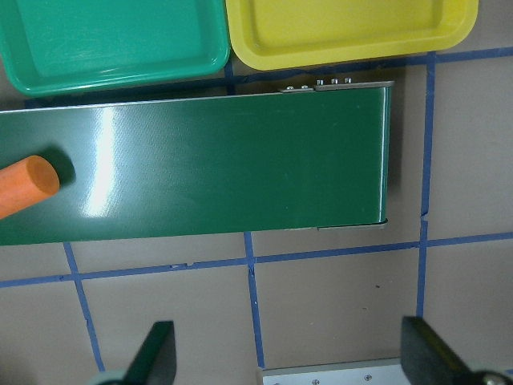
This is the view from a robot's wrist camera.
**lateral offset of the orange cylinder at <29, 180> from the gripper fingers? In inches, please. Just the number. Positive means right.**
-9.7

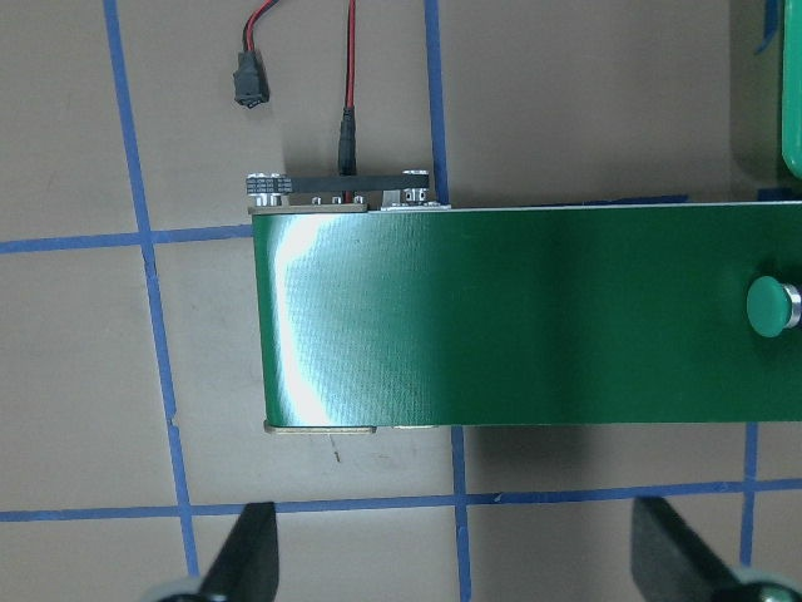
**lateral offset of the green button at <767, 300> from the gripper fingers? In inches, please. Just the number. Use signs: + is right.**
8.5

